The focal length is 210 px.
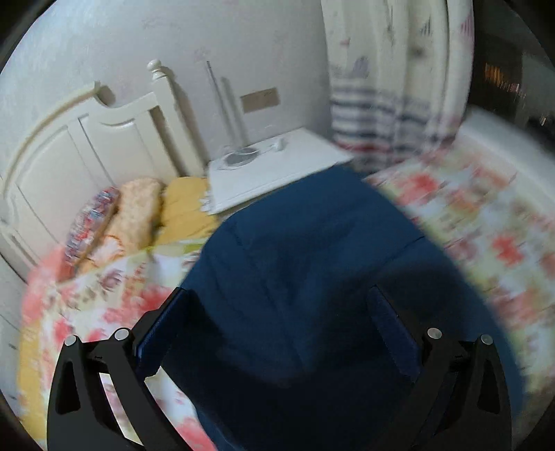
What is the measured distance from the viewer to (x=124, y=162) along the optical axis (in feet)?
2.445

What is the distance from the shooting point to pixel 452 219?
270mm

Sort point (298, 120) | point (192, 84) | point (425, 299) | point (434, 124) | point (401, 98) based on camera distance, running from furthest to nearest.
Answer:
point (298, 120), point (192, 84), point (401, 98), point (434, 124), point (425, 299)

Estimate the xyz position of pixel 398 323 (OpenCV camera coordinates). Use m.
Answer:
(0.050, 0.040, 0.074)

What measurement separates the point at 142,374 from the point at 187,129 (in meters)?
0.942

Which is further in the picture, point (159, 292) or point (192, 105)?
point (192, 105)

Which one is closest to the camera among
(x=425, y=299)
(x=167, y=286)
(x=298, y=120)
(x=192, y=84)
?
(x=425, y=299)

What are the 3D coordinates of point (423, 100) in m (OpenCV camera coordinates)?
(0.439, -0.392, 0.452)

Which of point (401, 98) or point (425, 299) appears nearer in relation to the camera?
point (425, 299)

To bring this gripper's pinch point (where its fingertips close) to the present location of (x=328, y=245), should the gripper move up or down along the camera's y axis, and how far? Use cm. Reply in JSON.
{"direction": "up", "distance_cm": 2.4}

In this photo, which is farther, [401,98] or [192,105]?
[192,105]

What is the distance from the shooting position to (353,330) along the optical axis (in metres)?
0.102

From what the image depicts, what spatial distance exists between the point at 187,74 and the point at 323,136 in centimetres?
76.8

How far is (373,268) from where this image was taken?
0.125m

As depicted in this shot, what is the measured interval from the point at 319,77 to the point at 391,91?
1.487 feet

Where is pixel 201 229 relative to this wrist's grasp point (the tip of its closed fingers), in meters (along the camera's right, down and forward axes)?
(-0.247, -0.033, 0.516)

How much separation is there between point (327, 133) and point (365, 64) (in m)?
0.520

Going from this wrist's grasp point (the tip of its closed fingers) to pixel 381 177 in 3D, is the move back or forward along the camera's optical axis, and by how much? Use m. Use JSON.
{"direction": "forward", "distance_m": 0.246}

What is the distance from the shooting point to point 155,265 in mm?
320

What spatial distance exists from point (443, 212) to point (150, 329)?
40.0cm

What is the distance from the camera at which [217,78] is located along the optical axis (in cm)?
73.0

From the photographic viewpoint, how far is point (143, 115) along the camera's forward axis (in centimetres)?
65.5

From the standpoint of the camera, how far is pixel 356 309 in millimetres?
110

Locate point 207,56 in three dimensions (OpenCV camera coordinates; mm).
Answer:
(-301, -726, 643)

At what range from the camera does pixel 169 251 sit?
13.74 inches

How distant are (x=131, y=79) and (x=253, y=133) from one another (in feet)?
2.133

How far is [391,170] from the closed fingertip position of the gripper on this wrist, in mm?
376
